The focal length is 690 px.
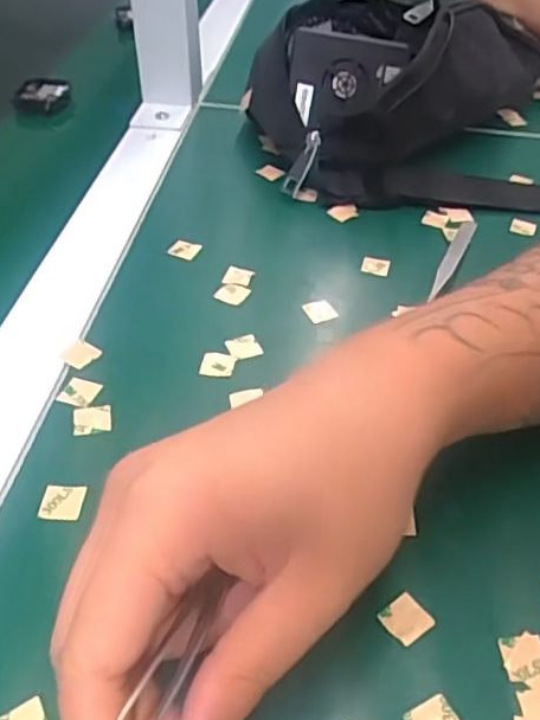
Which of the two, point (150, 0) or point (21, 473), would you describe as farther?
point (150, 0)

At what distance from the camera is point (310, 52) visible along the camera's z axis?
43.6 centimetres

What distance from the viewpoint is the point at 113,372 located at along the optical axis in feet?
1.07

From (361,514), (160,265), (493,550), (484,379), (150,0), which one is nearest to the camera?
(361,514)

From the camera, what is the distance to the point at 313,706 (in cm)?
21.7

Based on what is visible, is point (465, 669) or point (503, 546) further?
point (503, 546)

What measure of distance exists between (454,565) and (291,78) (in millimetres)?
326

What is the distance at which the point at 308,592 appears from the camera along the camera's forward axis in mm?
187

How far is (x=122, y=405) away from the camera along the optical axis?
312 mm

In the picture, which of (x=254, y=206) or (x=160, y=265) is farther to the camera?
(x=254, y=206)

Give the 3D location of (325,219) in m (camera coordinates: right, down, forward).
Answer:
(0.036, -0.090, 0.439)

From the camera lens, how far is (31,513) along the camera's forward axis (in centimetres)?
26.9

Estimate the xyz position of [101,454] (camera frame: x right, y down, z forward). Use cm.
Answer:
(-6.9, 3.9, 29.0)

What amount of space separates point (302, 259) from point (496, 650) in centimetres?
24.3

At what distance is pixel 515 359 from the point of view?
231mm

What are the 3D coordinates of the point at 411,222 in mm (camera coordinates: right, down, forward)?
(90, -88, 433)

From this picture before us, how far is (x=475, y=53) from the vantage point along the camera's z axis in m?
0.50

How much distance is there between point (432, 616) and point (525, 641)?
3.2 centimetres

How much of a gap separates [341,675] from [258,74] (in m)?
0.41

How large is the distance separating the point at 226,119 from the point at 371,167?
0.486 ft

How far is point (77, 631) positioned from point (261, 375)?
17.2 centimetres

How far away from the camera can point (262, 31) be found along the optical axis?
0.80 meters

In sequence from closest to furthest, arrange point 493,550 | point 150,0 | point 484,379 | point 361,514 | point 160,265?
point 361,514 → point 484,379 → point 493,550 → point 160,265 → point 150,0
